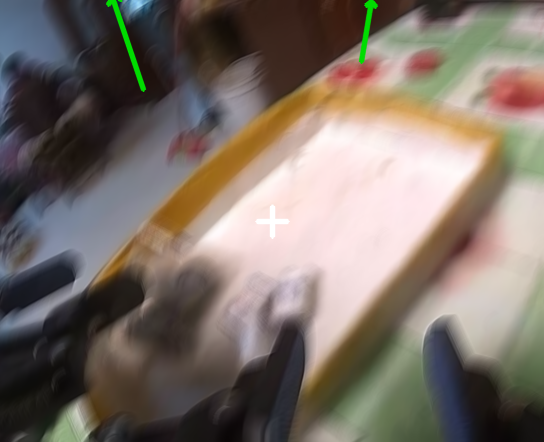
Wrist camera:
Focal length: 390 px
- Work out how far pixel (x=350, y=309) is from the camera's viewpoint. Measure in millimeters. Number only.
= 212
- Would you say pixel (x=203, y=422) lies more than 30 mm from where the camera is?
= yep
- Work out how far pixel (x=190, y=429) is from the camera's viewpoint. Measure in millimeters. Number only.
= 74
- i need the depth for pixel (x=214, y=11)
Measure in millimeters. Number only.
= 1637
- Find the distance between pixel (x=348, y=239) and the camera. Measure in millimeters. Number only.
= 250
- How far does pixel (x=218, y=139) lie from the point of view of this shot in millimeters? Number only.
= 2315
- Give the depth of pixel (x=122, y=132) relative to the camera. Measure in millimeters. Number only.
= 3489
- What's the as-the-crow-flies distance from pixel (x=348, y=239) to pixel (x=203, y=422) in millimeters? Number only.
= 190
